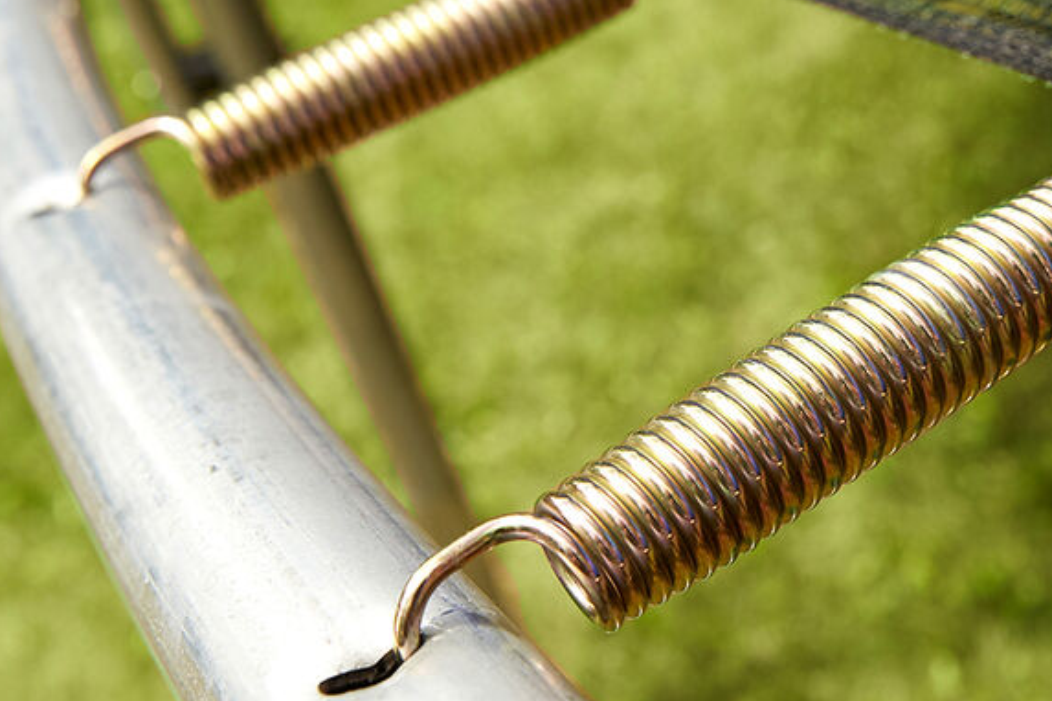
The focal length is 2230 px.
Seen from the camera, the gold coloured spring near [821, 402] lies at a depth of 34 centimetres.
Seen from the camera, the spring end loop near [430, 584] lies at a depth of 29 centimetres.
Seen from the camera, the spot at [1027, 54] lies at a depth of 45 centimetres.
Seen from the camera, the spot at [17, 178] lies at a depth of 42 centimetres.
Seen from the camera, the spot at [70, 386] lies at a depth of 36 centimetres.
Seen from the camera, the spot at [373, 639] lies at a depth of 29 centimetres.
